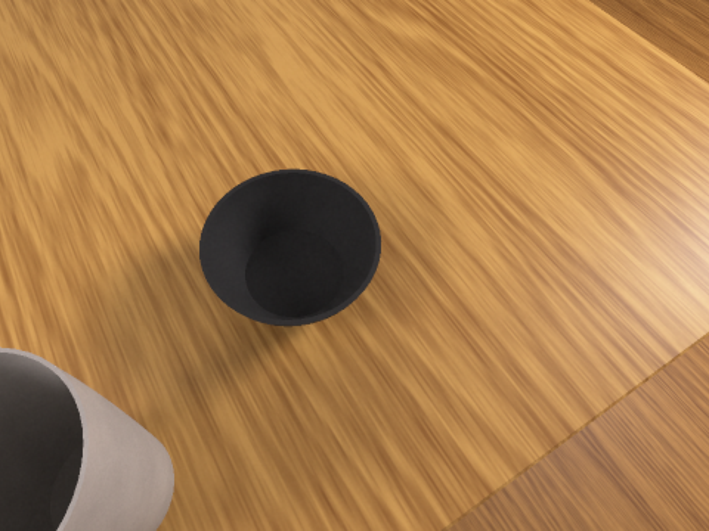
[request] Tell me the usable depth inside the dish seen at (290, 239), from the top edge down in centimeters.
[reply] 4.5 cm
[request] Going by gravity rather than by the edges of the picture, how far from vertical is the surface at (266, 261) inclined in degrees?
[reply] 90°
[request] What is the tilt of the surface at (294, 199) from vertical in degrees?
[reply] 24°
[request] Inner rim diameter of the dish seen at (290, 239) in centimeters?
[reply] 11.2 cm
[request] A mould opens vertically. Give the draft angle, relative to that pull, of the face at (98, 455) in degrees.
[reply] 2°
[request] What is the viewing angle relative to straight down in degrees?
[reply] 28°
